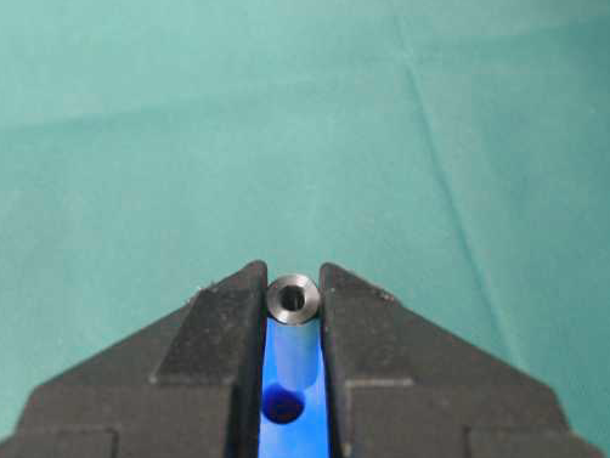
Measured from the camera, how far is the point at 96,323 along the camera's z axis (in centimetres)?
29.8

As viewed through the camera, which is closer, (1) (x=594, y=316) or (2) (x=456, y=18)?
(1) (x=594, y=316)

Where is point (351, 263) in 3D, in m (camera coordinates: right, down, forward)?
(0.018, 0.013, 0.308)

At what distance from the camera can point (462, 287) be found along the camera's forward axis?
301mm

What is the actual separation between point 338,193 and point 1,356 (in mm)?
145

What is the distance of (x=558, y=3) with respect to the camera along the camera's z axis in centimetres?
37.4

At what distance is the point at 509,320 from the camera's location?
29.3 centimetres

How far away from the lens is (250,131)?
34.2 centimetres

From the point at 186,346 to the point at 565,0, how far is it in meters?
0.327

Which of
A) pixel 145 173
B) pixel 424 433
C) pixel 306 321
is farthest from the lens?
pixel 145 173

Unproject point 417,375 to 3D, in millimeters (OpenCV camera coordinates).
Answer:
(14, 18, 97)

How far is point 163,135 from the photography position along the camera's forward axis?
0.343 m

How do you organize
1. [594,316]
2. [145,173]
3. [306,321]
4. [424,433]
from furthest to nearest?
[145,173]
[594,316]
[306,321]
[424,433]

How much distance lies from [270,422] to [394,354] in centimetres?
13.4

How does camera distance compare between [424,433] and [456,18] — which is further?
[456,18]

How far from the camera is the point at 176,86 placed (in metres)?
0.357

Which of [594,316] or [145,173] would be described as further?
[145,173]

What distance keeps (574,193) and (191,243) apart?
0.508 ft

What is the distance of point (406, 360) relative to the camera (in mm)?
102

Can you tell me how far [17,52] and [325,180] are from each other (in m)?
0.162

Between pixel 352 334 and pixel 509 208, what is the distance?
0.220 meters

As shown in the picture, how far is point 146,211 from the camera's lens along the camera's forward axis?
32.3cm

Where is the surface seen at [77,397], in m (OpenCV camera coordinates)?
(-0.026, 0.019, 0.088)
